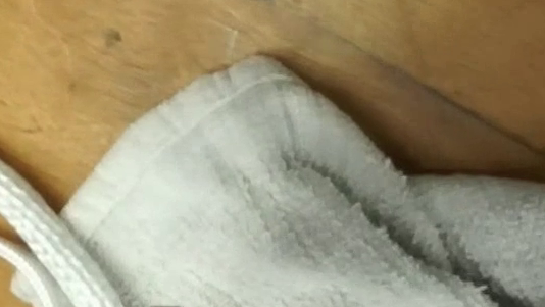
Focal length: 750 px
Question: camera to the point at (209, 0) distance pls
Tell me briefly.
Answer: 22.4 cm.

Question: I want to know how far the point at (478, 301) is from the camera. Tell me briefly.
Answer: Roughly 20.5 cm from the viewpoint.

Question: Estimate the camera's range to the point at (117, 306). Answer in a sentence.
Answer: It's 23.6 cm away.

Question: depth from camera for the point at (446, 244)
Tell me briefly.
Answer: About 21.6 cm.

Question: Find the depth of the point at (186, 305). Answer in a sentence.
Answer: It's roughly 22.8 cm from the lens.

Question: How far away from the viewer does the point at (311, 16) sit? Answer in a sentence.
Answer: I'd estimate 21.9 cm.

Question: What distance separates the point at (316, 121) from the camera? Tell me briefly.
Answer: Approximately 20.5 cm.

